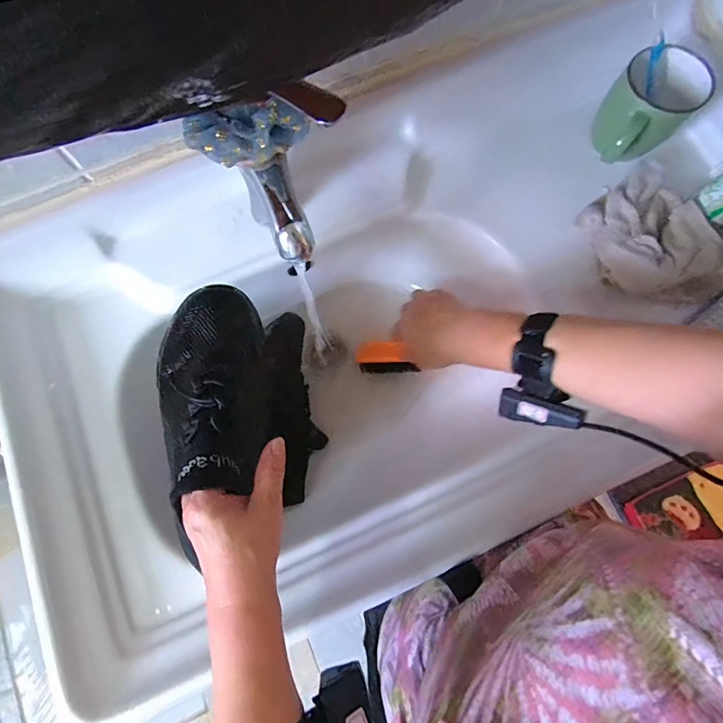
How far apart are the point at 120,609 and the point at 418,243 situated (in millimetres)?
507

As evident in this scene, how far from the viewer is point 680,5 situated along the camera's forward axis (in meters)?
0.49

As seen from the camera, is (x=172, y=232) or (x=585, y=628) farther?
(x=172, y=232)

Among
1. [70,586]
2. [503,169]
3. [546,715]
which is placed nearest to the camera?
[546,715]

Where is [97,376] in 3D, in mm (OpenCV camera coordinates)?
(-291, 14, 437)

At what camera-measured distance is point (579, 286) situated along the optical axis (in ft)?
1.65

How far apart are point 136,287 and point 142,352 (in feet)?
0.24

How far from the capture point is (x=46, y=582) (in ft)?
1.20

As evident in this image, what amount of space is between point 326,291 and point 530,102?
335 millimetres

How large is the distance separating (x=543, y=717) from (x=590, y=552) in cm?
8.4

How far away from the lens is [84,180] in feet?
1.27

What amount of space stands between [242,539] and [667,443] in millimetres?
335

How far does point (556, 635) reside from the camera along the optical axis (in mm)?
202

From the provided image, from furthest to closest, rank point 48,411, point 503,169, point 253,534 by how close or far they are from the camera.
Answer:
1. point 503,169
2. point 48,411
3. point 253,534

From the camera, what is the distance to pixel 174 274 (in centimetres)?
45.5

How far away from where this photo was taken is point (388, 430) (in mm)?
535

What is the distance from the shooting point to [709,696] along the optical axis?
16.1 cm

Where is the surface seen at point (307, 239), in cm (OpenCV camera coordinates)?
(-4.5, -10.0, 32.9)

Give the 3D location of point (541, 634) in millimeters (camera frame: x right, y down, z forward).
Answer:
(83, 127, 207)

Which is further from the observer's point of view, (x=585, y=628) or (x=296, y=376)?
(x=296, y=376)

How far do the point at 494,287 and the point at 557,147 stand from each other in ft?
0.61

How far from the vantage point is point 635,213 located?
1.525 ft

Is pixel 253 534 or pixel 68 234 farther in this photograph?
pixel 68 234
